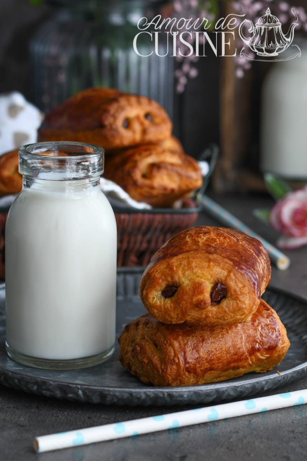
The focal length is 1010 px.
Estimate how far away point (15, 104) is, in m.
0.740
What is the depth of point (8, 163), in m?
0.608
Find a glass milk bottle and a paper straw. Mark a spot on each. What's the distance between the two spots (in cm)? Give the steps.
Glass milk bottle: pixel (60, 260), depth ≈ 46.5 cm
Paper straw: pixel (245, 228), depth ≈ 73.3 cm
Gap in the image plane ≈ 11.0 cm
Depth gap = 73.3 − 46.5 = 26.8 cm
Straight-line distance = √(gap in the image plane² + depth gap²) = √(11.0² + 26.8²) = 29.0 cm
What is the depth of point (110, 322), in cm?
48.9
